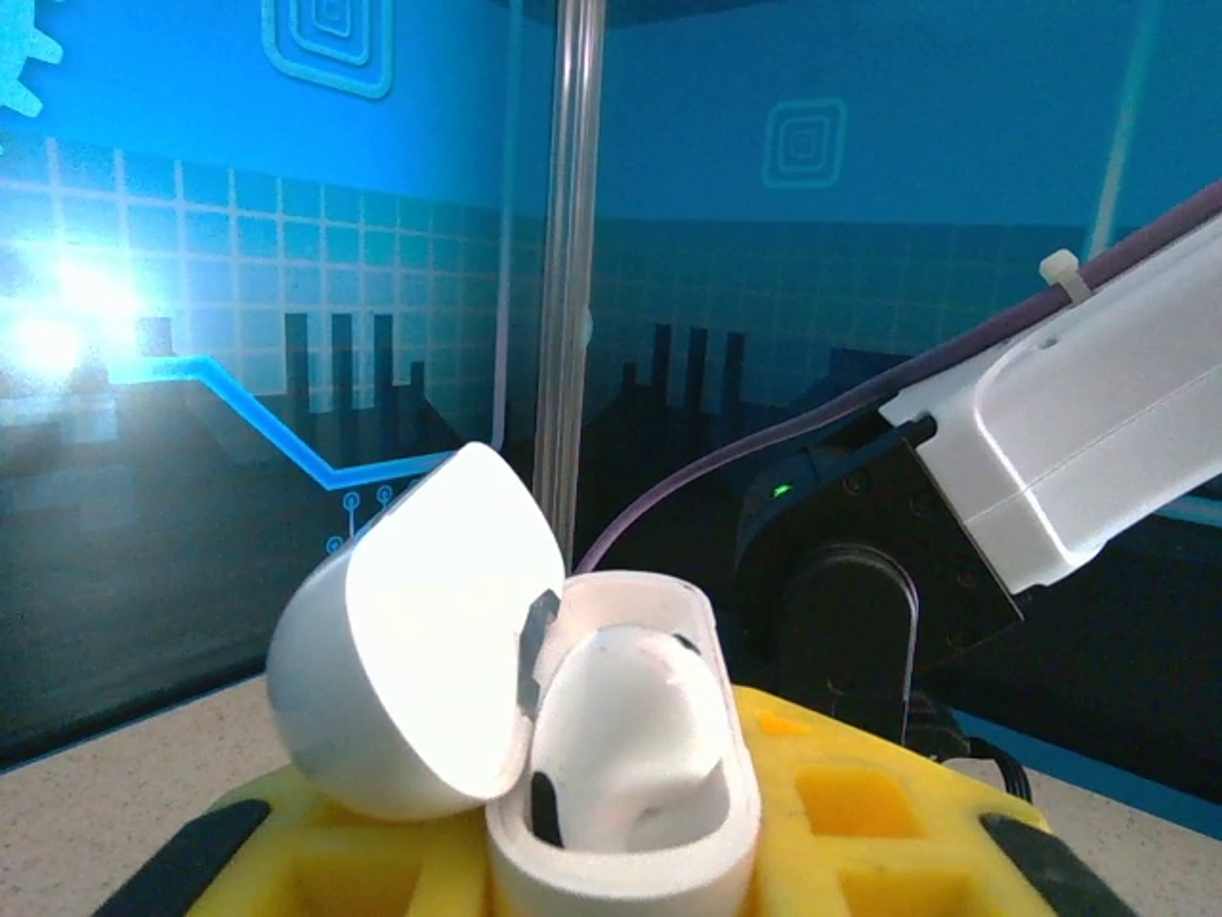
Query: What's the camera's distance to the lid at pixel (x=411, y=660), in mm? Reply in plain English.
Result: From where the picture was taken, the lid at pixel (x=411, y=660) is about 61 mm away.
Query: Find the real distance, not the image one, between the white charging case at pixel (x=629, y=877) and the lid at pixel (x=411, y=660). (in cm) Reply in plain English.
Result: Measured point to point, the white charging case at pixel (x=629, y=877) and the lid at pixel (x=411, y=660) are 2.4 cm apart.
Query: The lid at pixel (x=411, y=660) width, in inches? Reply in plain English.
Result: Side to side, the width of the lid at pixel (x=411, y=660) is about 1.0 in.
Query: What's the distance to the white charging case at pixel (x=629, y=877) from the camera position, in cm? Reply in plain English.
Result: The white charging case at pixel (x=629, y=877) has a depth from the camera of 5.4 cm.
